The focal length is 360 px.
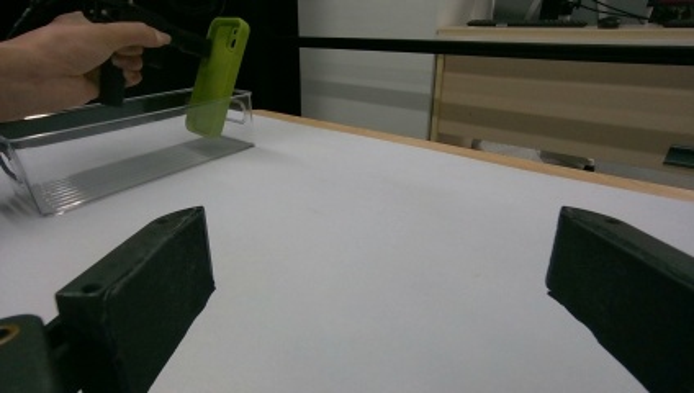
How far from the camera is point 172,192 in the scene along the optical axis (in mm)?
372

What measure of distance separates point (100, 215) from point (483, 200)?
1.193 feet

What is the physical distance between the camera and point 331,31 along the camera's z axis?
1.645m

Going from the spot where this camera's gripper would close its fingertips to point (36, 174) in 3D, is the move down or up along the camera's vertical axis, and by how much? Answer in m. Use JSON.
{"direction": "up", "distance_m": 0.026}

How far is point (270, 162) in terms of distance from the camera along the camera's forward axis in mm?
444

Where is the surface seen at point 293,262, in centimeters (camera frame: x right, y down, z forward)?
(-3.8, 4.9, 26.1)

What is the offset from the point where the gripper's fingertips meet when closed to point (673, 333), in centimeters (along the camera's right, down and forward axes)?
(5.0, 1.8, -4.8)

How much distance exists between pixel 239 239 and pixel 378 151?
24.8cm

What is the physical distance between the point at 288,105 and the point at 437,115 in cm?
68.7

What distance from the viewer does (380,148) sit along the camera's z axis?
1.611 feet

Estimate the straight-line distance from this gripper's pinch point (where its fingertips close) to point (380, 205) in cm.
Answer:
22.8

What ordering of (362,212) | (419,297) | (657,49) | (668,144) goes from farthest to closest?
(668,144) → (657,49) → (362,212) → (419,297)

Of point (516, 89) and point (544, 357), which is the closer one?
point (544, 357)

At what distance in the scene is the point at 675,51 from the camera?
818mm

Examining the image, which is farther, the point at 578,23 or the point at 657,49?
the point at 578,23

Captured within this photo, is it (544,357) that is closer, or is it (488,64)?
(544,357)

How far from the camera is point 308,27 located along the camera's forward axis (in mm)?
1707

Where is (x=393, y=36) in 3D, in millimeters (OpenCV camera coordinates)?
(198, -668, 1486)

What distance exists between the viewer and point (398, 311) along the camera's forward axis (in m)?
0.215

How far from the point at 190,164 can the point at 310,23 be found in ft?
4.889

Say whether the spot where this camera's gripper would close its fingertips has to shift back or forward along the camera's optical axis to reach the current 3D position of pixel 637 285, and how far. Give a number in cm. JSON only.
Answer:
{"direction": "back", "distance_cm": 4.2}

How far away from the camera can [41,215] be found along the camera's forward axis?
0.327 meters

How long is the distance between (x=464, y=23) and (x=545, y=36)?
0.492 m

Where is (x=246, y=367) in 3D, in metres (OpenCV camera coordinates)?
(-0.051, 0.088, 0.182)

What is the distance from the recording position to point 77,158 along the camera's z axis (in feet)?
1.105

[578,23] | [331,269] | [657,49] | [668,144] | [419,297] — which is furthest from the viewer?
[578,23]

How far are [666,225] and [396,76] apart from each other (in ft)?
4.518
